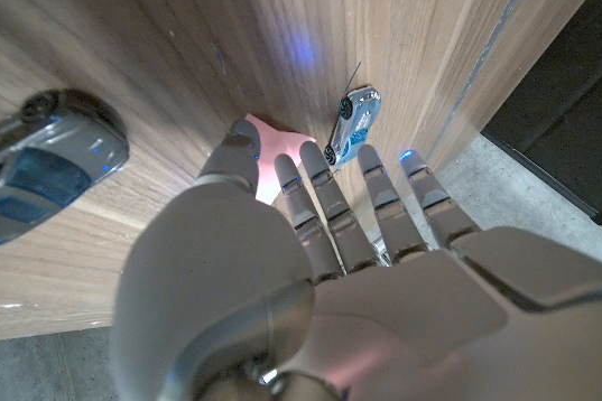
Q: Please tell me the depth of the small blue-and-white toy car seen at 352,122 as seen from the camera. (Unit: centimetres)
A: 19 cm
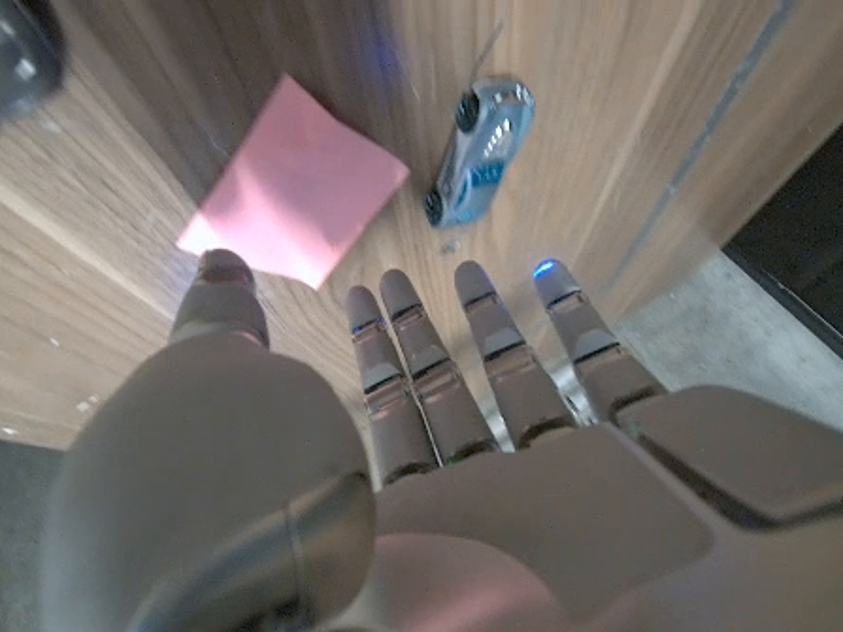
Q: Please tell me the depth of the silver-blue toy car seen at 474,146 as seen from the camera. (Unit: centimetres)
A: 18 cm
